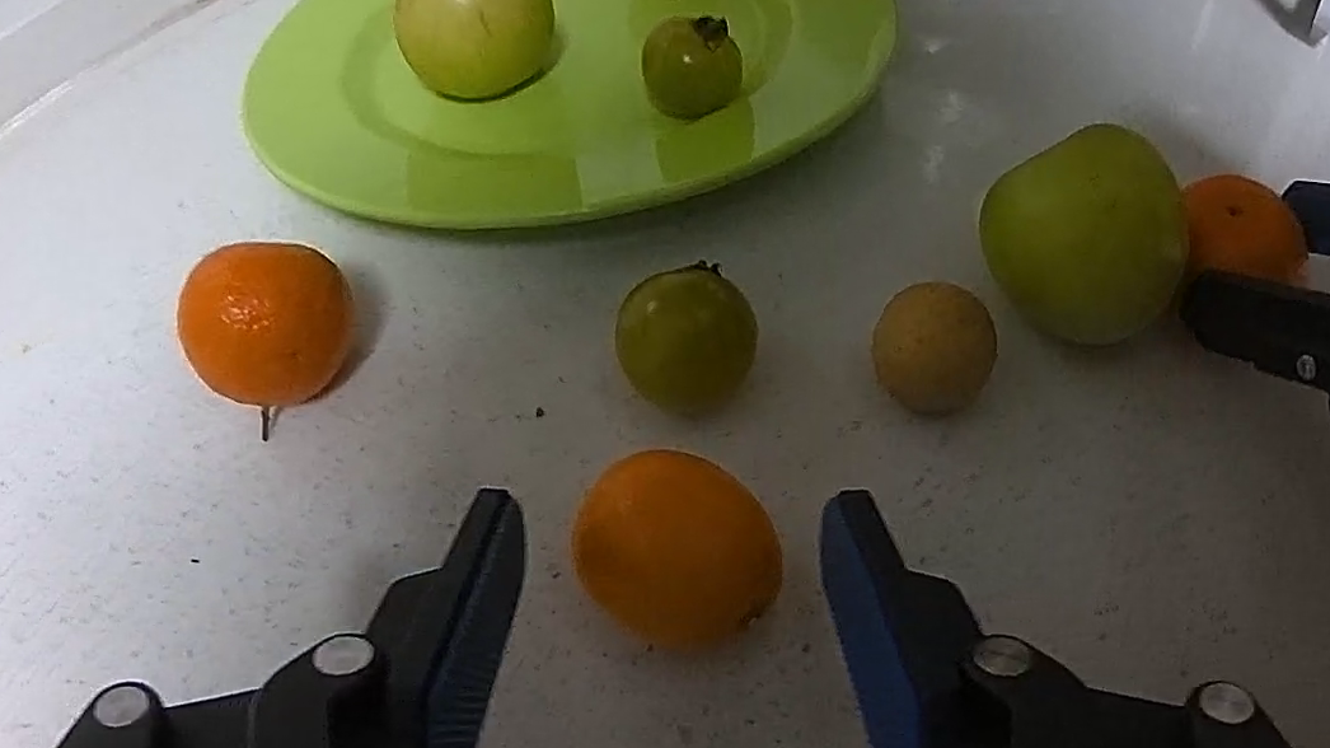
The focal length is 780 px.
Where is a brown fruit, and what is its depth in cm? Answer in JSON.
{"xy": [932, 346], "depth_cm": 14.7}
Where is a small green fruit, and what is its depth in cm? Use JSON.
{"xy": [691, 66], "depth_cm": 20.4}
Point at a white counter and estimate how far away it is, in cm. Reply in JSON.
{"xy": [46, 655], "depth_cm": 12.3}
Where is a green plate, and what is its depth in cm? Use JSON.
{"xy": [809, 83], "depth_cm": 21.4}
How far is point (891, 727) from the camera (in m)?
0.07
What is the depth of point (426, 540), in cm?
14.6
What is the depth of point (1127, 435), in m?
0.15
